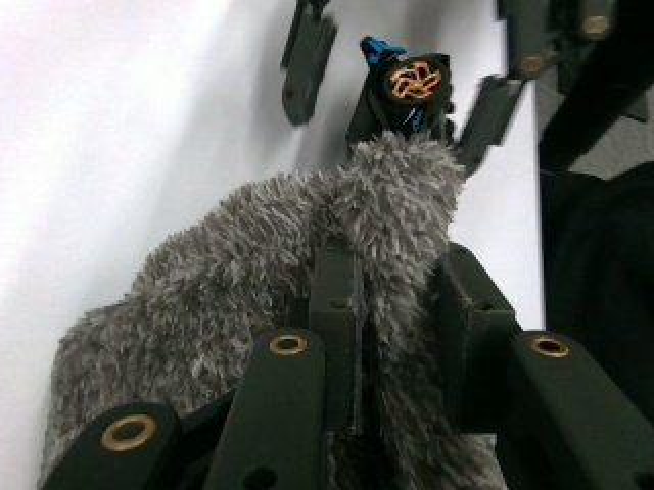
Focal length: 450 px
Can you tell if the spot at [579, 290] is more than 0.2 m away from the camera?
Yep
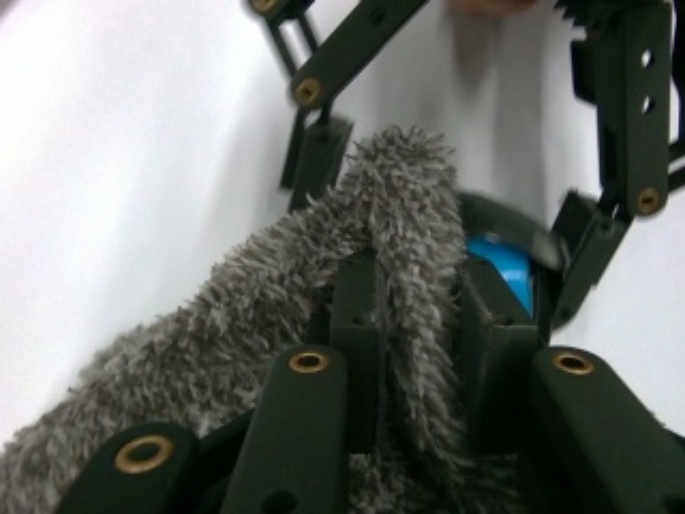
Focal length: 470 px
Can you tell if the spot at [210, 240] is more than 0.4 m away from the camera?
Nope
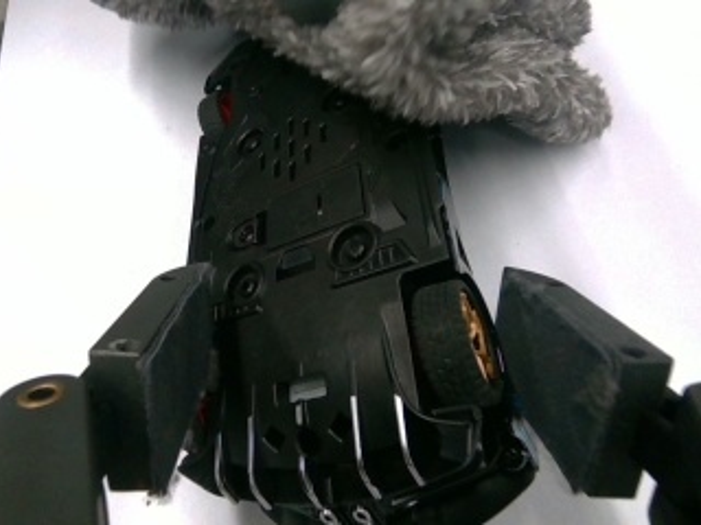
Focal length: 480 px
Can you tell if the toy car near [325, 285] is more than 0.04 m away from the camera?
Yep
